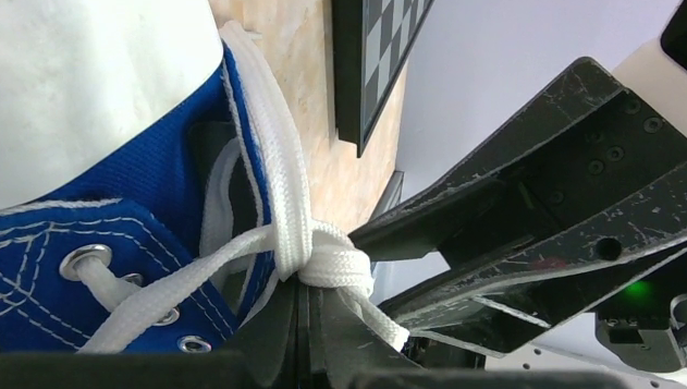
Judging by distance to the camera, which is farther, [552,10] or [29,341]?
[552,10]

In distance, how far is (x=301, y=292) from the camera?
0.380 feet

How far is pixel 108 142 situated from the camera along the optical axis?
7.8cm

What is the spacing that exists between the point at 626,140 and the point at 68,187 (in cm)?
18.7

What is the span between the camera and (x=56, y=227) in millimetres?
75

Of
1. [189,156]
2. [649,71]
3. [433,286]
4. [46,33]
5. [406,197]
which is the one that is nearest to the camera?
[46,33]

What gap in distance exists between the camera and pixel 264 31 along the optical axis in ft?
0.701

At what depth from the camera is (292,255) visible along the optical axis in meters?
0.111

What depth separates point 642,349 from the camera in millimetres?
278

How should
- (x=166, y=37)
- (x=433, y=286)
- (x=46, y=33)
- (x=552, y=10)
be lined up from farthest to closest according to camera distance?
(x=552, y=10), (x=433, y=286), (x=166, y=37), (x=46, y=33)

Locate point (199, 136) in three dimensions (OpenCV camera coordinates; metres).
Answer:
(-0.034, -0.013, 0.108)

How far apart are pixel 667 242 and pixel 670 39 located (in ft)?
0.269

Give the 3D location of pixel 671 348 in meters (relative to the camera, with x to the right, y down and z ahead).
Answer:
(0.179, 0.085, 0.267)

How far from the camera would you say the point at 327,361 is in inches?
2.96

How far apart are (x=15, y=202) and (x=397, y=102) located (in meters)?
0.558

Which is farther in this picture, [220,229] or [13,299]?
[220,229]

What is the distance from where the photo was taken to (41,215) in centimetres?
7.1

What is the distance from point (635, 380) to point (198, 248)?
1.514 ft

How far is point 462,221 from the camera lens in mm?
201

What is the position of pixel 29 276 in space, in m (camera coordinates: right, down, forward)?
(-0.054, 0.014, 0.076)

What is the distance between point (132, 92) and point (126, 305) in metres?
0.042

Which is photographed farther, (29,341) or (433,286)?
(433,286)

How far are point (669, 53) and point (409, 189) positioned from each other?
58.8 centimetres
